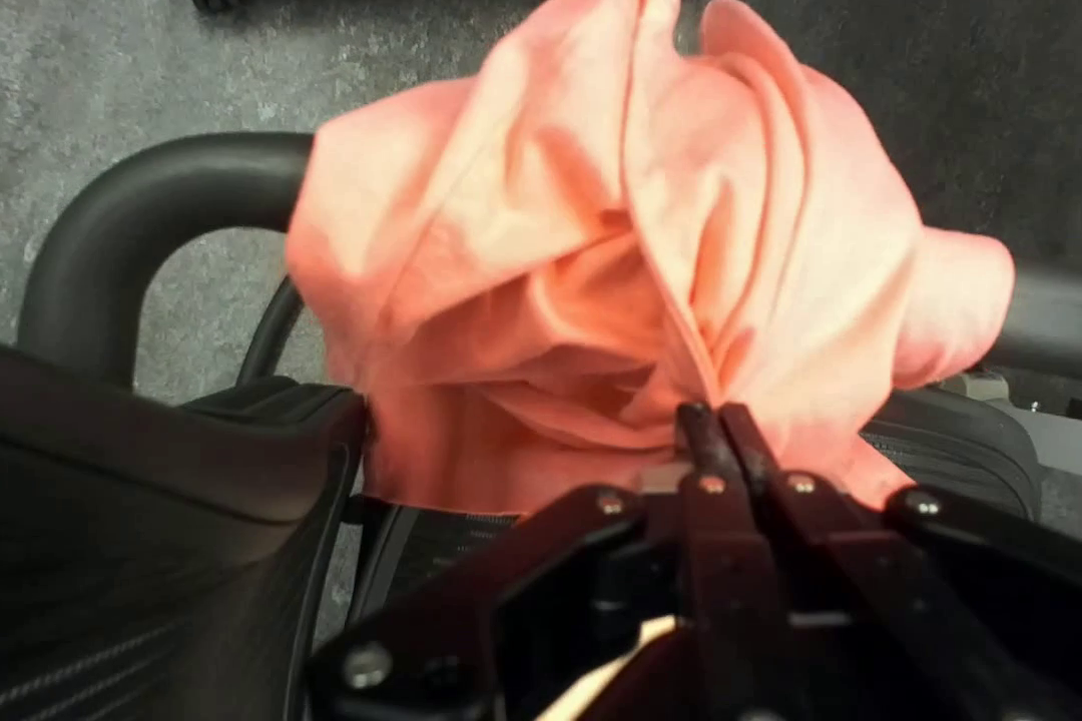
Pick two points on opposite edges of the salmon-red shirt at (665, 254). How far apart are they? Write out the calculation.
Actual span ≈ 18.9 cm
Edges: (286, 260), (1006, 249)
Span in pixels = √((1006 − 286)² + (260 − 249)²) = 720 px
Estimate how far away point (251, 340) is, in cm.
87.7
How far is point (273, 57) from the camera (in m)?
0.830
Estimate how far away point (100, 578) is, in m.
0.159
